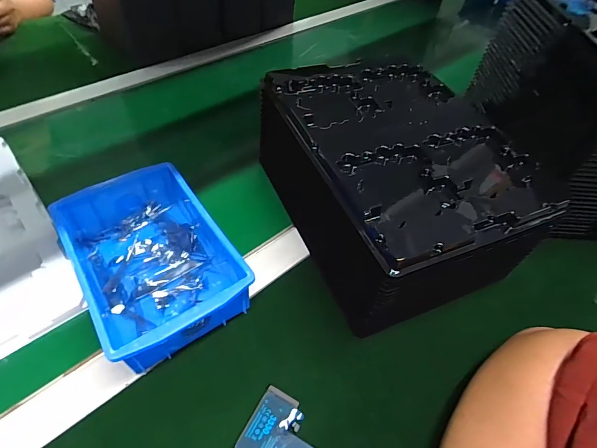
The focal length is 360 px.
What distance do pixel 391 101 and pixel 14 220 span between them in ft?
1.505

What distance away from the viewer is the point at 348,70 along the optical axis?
44.9 centimetres

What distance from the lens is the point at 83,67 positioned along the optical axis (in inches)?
26.17

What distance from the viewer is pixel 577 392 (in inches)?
9.64

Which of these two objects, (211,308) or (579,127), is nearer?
(211,308)

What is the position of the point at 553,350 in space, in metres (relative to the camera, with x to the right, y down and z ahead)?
(0.201, 0.100, 0.287)

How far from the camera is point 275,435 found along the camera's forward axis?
0.999 ft

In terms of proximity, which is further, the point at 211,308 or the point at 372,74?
the point at 372,74

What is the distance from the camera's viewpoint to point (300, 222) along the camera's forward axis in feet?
1.452

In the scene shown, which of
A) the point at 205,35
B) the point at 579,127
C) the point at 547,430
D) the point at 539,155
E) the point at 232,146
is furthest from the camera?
the point at 205,35

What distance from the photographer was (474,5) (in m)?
1.095

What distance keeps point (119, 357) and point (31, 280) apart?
175mm

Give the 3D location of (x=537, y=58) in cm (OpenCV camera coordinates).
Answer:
(30.3, -21.0, 46.1)

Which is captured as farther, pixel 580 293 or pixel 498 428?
pixel 580 293

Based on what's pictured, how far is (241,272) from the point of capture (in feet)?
1.107

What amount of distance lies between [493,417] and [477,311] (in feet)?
0.420

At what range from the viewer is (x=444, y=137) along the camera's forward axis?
0.379m

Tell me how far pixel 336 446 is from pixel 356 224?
0.188 meters

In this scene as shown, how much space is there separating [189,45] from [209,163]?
0.331 meters

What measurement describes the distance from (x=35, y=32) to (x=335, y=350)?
850mm

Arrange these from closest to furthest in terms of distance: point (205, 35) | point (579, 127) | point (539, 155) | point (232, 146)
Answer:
point (579, 127), point (539, 155), point (232, 146), point (205, 35)

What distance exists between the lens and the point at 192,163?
0.535 m

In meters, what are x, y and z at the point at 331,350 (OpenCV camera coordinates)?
(0.034, 0.128, 0.368)
